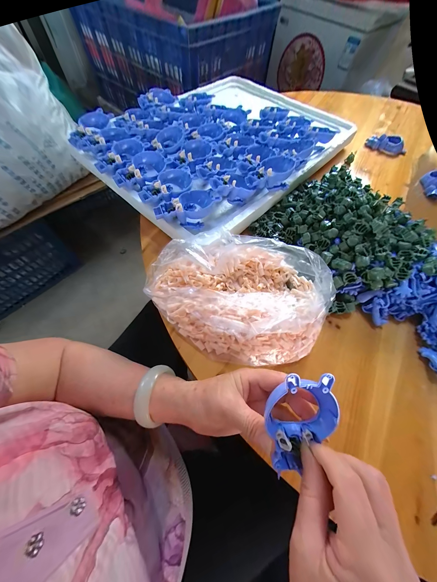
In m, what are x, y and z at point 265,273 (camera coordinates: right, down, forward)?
(0.075, -0.028, 0.322)

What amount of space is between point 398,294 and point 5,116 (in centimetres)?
111.8

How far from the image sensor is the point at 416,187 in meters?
0.494

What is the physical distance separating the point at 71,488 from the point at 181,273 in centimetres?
24.0

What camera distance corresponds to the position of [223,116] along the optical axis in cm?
47.3

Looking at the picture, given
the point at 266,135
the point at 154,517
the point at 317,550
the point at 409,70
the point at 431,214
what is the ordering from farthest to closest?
the point at 409,70, the point at 431,214, the point at 266,135, the point at 154,517, the point at 317,550

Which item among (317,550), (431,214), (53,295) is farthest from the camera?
(53,295)

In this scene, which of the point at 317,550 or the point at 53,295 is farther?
the point at 53,295

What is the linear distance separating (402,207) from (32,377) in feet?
2.290

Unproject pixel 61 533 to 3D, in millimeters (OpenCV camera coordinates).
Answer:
(-118, 182, 152)

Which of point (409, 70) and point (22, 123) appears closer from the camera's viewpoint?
point (22, 123)

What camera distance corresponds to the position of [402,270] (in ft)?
0.940

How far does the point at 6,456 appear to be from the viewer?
15.4 centimetres

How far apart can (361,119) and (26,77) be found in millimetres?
1086

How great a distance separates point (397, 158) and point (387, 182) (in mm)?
130

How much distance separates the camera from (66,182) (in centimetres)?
81.7

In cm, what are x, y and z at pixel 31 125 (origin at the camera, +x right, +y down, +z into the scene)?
(-61.7, -54.5, 66.8)

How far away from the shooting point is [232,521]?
1.227ft

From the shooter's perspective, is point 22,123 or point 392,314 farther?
point 22,123

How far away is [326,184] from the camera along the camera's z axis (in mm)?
400

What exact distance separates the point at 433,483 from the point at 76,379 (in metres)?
0.424

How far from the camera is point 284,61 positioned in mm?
1257

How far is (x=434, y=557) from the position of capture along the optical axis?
0.195 meters
